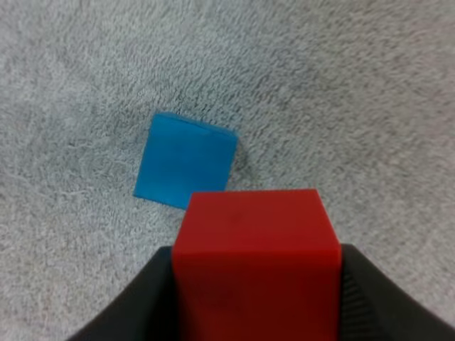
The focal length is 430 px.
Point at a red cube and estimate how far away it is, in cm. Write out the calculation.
Pixel: (257, 255)
Endpoints: (173, 265), (340, 265)
Size in pixels = 340 - 173 = 167 px
Actual size ~ 4.2 cm
Depth = focal length * actual size / size in pixels = 430 * 4.2 / 167 = 10.8 cm
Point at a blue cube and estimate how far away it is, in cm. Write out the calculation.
Pixel: (188, 153)
Endpoints: (174, 206), (197, 121)
Size in pixels = sqrt((197 - 174)**2 + (206 - 121)**2) = 88 px
Actual size ~ 4.4 cm
Depth = focal length * actual size / size in pixels = 430 * 4.4 / 88 = 21.5 cm
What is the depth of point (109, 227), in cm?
24.9
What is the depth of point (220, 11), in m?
0.231
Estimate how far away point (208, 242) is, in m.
0.113
